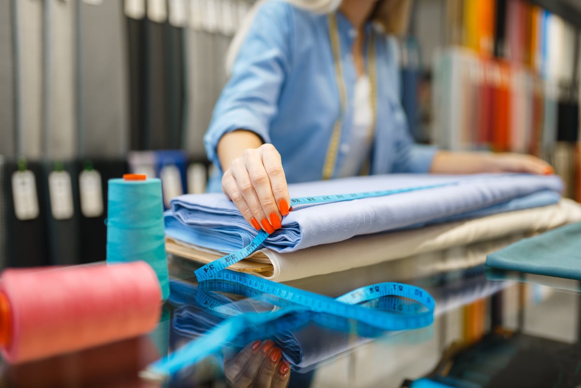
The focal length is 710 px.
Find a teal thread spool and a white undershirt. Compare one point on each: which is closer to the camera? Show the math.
Teal thread spool: pixel (137, 224), depth ~ 83.4 cm
White undershirt: pixel (358, 131), depth ~ 146.2 cm
Compare the depths: 83.4 < 146.2
Closer to the camera: teal thread spool
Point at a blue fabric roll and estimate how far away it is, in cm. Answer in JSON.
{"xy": [359, 214], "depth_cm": 93.0}
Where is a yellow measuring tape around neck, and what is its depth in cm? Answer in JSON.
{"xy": [343, 94], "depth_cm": 140.5}
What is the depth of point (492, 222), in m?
1.158
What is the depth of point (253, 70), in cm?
125.3
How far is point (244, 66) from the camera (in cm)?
126.3
